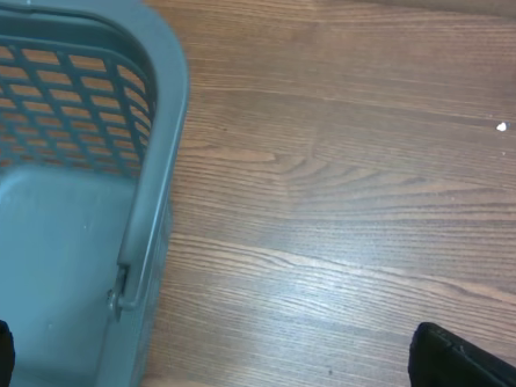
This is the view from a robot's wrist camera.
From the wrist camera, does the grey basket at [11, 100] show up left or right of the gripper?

I'd say left.

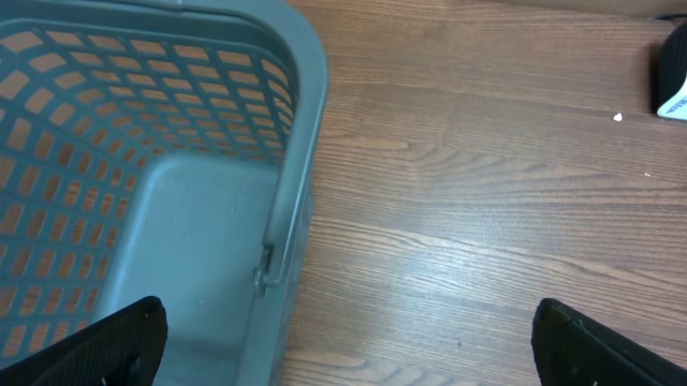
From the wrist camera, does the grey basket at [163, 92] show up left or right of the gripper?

I'd say left.

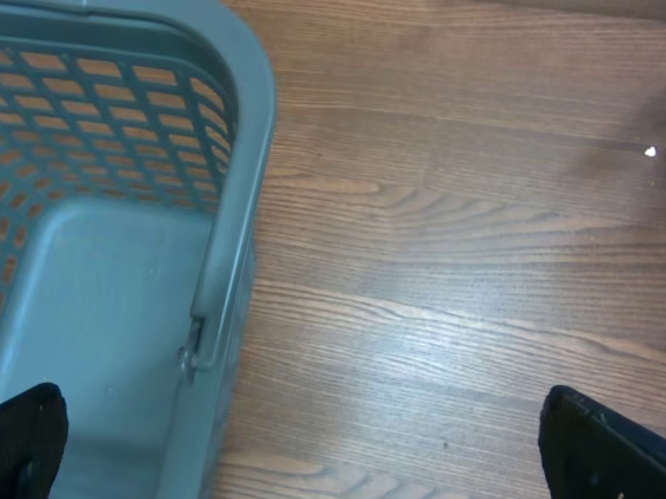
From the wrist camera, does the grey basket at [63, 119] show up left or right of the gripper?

I'd say left.

